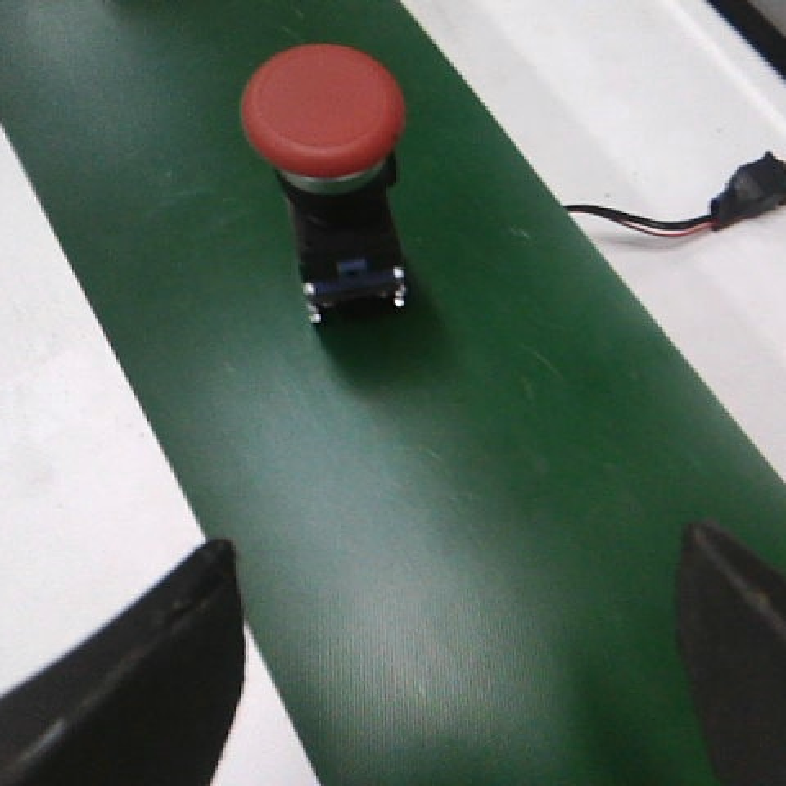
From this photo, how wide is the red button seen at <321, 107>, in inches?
about 1.3 in
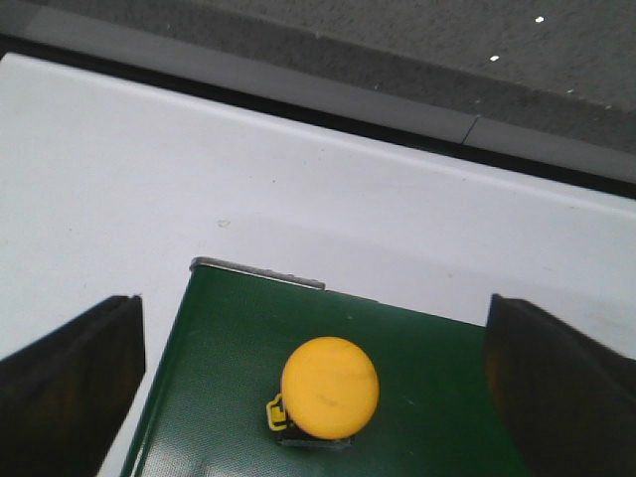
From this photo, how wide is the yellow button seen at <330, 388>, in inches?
about 1.6 in
